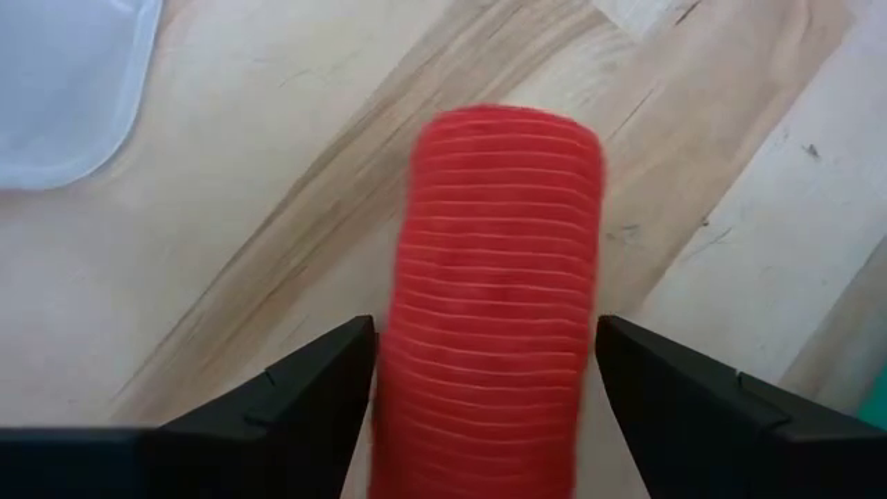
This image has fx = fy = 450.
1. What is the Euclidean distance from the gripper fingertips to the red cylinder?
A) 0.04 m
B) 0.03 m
B
